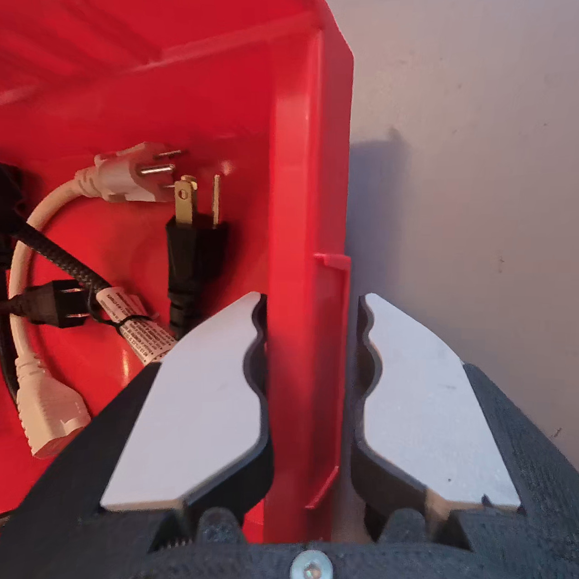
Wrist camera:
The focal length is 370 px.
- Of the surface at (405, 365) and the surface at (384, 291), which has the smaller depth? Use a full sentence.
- In the depth comparison of the surface at (405, 365) and the surface at (384, 291), the closer one is the surface at (405, 365).
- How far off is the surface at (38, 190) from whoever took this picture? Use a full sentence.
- The surface at (38, 190) appears at a camera distance of 24.0 centimetres.
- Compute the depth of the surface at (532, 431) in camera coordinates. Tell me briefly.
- The surface at (532, 431) is at a depth of 6.9 centimetres.
